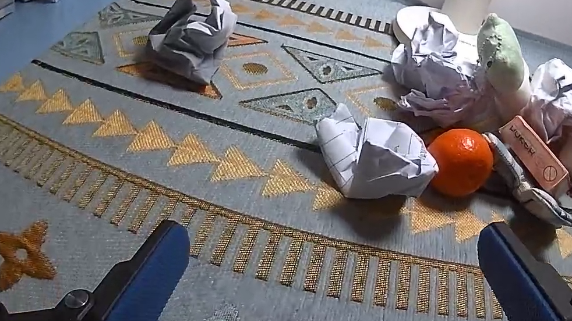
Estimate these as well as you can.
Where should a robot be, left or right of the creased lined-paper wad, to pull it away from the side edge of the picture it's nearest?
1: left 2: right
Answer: 1
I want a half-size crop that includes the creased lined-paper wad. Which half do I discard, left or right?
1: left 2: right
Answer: 1
